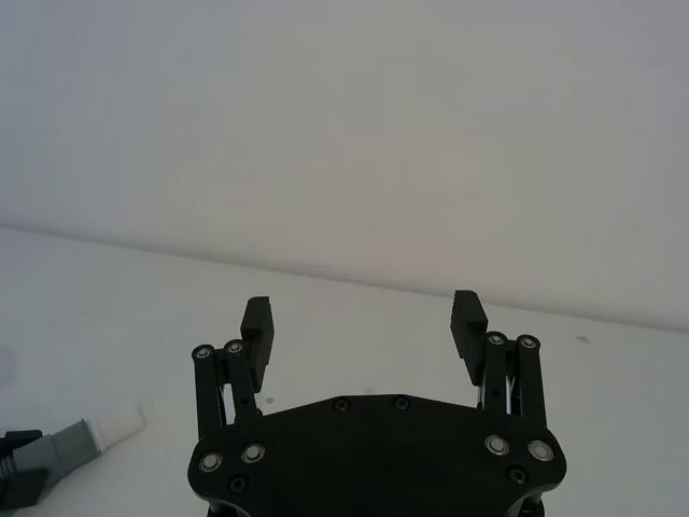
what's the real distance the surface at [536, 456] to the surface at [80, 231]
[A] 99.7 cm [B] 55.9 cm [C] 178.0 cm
B
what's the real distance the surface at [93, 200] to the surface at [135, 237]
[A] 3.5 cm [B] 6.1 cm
B
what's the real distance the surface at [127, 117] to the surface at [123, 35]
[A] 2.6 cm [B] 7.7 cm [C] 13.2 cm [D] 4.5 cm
B
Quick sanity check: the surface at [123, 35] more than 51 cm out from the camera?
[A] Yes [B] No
B
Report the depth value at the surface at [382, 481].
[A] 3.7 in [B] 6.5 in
A
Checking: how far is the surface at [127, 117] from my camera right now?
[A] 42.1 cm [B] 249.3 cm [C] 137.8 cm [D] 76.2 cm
A
